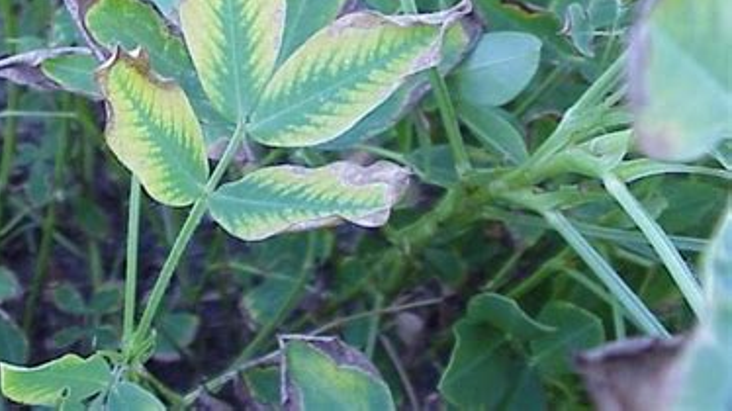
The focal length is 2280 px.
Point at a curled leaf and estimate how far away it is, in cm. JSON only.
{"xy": [347, 73], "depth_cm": 40.5}
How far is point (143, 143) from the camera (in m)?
0.40
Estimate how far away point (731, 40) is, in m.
0.30
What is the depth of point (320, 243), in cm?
58.0
